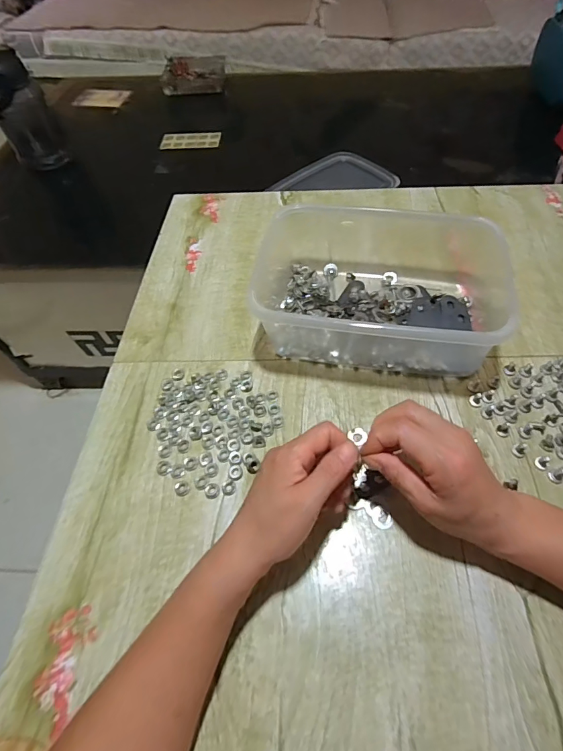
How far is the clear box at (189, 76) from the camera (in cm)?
109.3
